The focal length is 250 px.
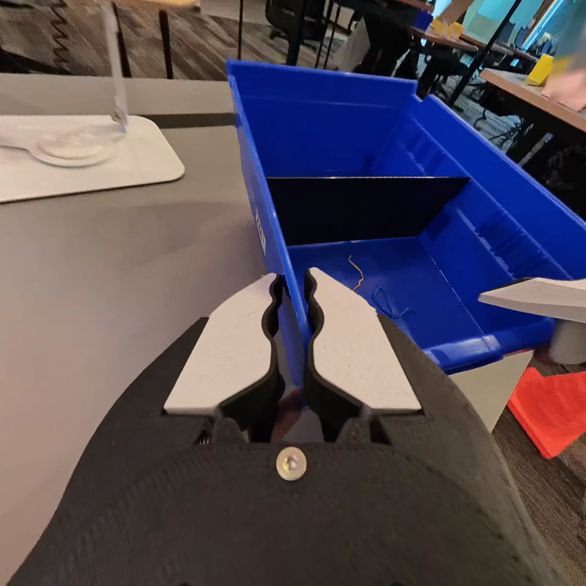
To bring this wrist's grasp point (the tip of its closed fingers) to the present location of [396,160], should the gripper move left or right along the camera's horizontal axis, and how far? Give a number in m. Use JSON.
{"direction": "right", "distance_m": 0.127}

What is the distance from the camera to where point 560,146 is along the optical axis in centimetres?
188.8

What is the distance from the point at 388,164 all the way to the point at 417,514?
1.160 feet

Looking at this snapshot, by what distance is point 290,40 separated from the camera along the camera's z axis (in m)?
1.930

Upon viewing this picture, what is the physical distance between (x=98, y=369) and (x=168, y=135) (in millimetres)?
363

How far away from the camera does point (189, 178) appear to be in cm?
33.6

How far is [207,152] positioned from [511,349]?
43.4cm

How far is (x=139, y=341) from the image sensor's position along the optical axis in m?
0.204

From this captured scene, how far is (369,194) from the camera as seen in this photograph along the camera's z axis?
8.41 inches

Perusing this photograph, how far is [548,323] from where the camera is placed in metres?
0.176

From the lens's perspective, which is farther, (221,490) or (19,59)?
(19,59)

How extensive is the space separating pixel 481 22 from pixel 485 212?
7498 millimetres

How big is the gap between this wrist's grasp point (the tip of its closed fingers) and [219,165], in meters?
0.312

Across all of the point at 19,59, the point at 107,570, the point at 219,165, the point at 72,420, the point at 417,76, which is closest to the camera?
the point at 107,570

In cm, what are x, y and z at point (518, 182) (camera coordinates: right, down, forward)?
(18.1, -8.9, 19.8)

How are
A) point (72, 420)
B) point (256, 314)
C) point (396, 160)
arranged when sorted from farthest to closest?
point (396, 160), point (72, 420), point (256, 314)

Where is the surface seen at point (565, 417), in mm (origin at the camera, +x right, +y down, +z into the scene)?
(1045, 476, 943)

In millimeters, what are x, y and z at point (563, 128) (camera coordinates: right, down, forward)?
(1192, -725, 1083)

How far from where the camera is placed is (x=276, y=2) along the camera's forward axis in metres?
2.191

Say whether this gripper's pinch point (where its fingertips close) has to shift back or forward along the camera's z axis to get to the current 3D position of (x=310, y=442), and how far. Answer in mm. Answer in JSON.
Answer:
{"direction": "forward", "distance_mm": 54}

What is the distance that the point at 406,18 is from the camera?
2026mm

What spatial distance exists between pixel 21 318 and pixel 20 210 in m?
0.130

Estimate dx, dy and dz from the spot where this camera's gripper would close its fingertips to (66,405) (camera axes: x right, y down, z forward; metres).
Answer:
(-0.156, 0.088, 0.026)

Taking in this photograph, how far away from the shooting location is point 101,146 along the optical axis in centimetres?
31.6

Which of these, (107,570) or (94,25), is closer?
(107,570)

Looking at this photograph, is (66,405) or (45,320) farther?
(45,320)

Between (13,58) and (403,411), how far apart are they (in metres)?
2.358
